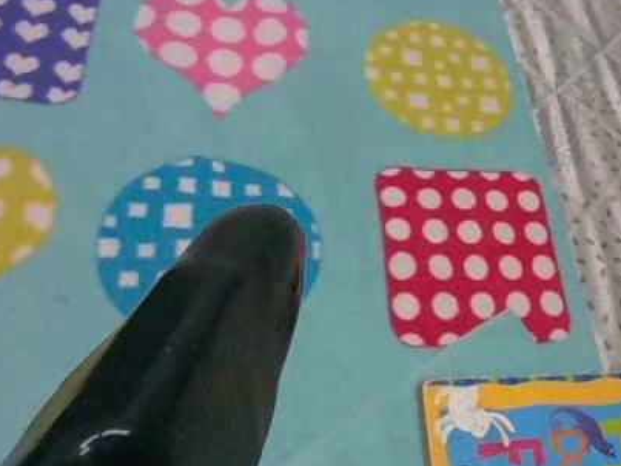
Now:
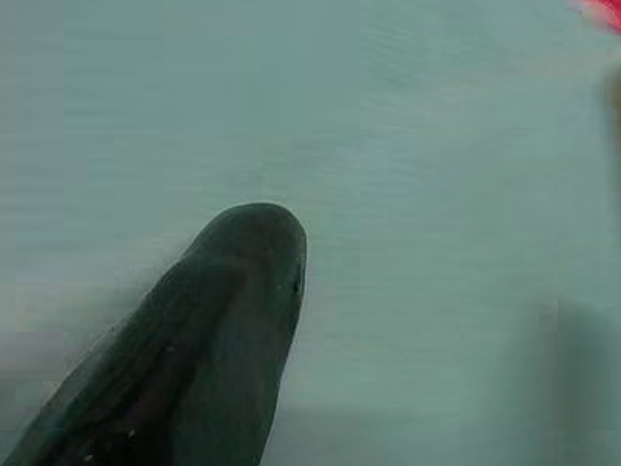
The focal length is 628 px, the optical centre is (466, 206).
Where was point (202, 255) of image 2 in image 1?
on the gripper
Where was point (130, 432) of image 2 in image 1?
on the gripper
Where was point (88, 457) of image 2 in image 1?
on the gripper
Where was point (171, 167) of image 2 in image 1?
out of view
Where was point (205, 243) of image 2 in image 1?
on the gripper
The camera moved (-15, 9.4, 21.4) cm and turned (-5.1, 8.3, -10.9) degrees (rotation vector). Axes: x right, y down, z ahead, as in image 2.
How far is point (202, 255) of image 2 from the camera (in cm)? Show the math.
In image 1: it moves with the camera, so can't triangulate
Depth by eye ≈ 7.8 cm
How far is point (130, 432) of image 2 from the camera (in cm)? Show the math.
In image 1: it moves with the camera, so can't triangulate
Depth by eye ≈ 5.6 cm
